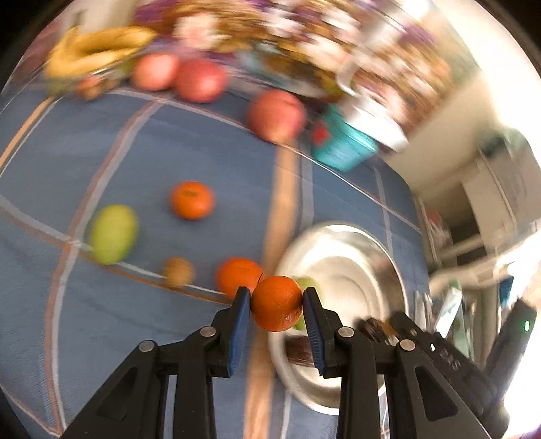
Input: the camera and the surface at 192,373 more than 80 mm apart? Write 1 for yes and 0 for no.
Output: 0
Input: Figure out whether the surface at 352,134 or the surface at 274,328 is nearer the camera.
Output: It looks like the surface at 274,328 is nearer.
Input: Work out how far the surface at 113,159 is from the camera's viewpoint. In mm, please. Roughly is fine.
Output: 166 mm, roughly.
Input: Length of the straight line joining the surface at 331,278 and the surface at 274,328? In mm, please. Roughly is fine.
Output: Just about 157 mm.
Input: I'd like the distance from the camera to the surface at 443,251. In mm, please. Roughly is fine.
Output: 437 mm, roughly.
